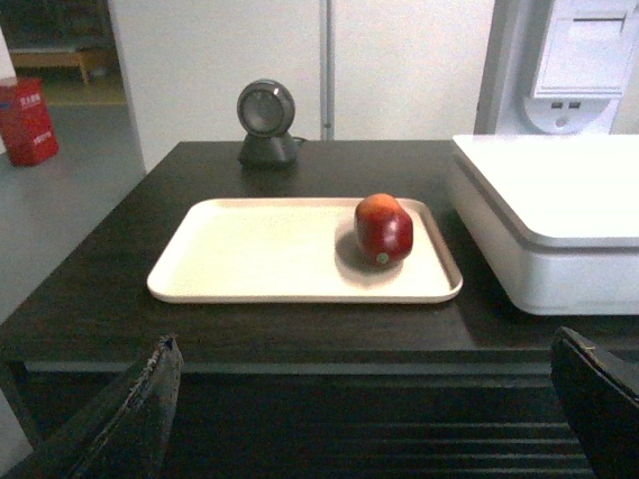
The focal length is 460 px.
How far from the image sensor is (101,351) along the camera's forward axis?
37.1 cm

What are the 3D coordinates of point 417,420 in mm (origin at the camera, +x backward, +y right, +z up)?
(-388, 86, -159)

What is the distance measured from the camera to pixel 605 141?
1.842 feet

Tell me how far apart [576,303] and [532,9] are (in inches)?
16.46

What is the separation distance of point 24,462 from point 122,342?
336mm

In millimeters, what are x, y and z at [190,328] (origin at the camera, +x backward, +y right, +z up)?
(-390, -112, -77)

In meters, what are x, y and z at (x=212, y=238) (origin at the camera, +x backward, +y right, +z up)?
(-0.532, -0.125, 0.001)

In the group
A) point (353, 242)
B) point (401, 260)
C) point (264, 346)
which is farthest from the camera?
point (353, 242)

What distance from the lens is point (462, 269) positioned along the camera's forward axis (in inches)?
18.21

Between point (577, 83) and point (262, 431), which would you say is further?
point (577, 83)

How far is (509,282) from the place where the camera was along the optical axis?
1.270 feet

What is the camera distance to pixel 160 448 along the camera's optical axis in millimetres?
89

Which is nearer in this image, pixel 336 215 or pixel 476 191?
pixel 476 191

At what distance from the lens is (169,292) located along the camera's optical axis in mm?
422

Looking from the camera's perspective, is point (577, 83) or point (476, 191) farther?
point (577, 83)

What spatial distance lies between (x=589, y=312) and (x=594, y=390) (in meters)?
0.33

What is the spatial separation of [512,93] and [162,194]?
1.705 ft

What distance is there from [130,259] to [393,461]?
343 millimetres

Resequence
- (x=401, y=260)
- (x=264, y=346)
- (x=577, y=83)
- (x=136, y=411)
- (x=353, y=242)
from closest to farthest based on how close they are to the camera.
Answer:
1. (x=136, y=411)
2. (x=264, y=346)
3. (x=401, y=260)
4. (x=353, y=242)
5. (x=577, y=83)

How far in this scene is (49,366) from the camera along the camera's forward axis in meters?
0.39

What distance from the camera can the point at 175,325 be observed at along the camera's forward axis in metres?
0.39

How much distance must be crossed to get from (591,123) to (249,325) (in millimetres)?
583

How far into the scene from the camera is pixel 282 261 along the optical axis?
483 mm
